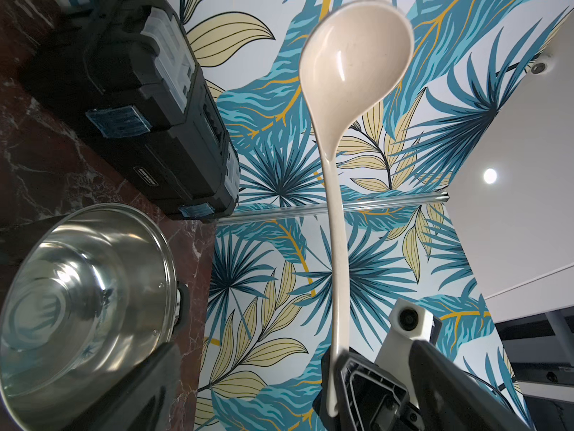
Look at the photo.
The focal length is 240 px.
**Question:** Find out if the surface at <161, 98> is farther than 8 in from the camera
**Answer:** Yes

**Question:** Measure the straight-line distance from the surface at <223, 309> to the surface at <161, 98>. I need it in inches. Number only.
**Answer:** 28.4

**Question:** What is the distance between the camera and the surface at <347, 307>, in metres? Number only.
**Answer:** 0.179

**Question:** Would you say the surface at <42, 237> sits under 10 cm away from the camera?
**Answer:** No

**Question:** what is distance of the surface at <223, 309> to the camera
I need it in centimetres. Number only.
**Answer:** 89.7

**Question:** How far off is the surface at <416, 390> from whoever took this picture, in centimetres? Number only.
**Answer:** 9.2

